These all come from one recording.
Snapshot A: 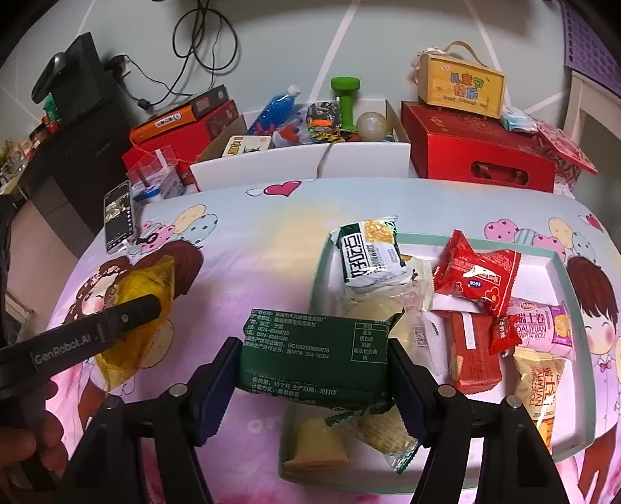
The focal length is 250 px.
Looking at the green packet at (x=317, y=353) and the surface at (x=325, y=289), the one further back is the surface at (x=325, y=289).
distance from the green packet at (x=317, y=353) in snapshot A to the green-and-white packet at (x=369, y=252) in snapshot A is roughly one hundred twenty-six millimetres
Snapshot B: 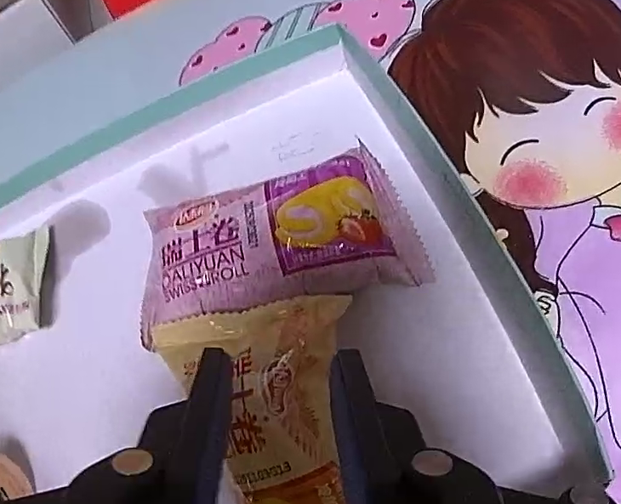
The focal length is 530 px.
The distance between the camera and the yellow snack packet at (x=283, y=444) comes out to one hundred thirty-nine millimetres.
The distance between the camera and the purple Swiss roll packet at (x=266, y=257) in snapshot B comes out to one hundred seventy-eight millimetres.
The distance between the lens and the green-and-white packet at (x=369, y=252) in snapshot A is two hundred ten millimetres.
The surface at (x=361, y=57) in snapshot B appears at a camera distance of two hundred thirty-three millimetres.
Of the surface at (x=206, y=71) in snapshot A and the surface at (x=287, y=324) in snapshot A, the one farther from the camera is the surface at (x=206, y=71) in snapshot A.
